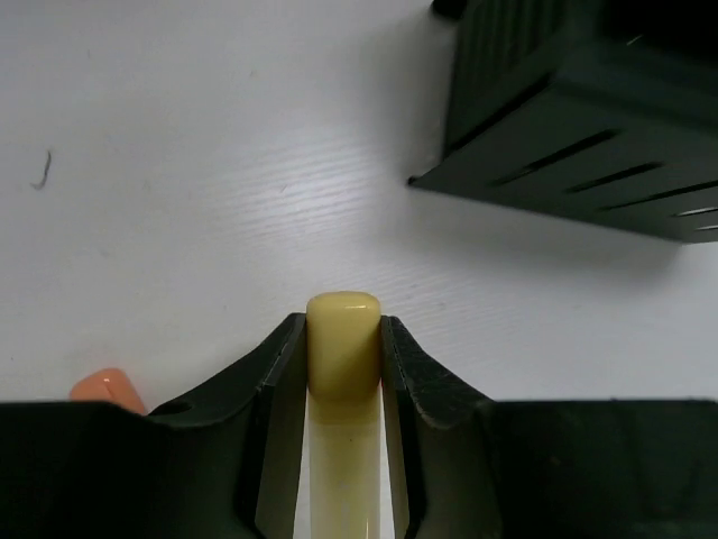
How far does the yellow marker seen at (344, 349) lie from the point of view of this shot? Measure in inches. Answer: 5.7 inches
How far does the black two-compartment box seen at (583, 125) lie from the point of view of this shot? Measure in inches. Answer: 5.2 inches
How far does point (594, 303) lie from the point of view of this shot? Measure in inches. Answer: 10.3 inches
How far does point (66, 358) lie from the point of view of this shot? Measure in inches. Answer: 8.1 inches
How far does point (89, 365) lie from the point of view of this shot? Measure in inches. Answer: 8.1 inches
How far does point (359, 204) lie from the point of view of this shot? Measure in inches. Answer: 9.2 inches
